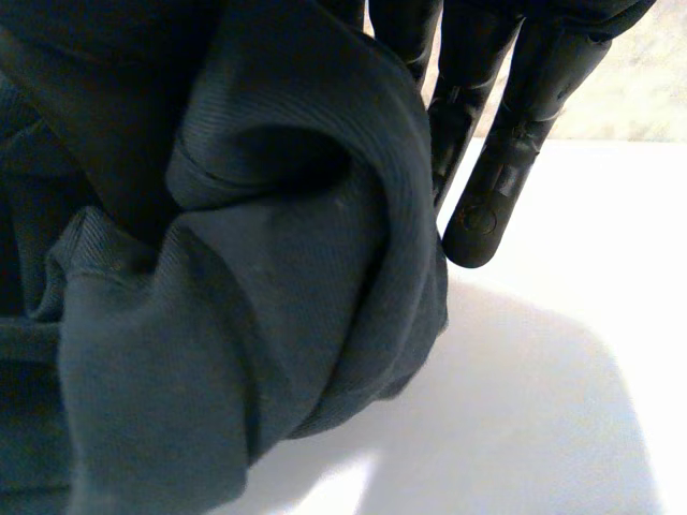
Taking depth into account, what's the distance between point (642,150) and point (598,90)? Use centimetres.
8.8 centimetres
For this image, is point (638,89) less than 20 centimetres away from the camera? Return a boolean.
false
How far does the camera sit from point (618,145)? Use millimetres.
437 millimetres
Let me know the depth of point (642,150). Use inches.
16.6 inches
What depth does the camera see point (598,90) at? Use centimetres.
46.2 centimetres
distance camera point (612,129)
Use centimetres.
47.0 centimetres
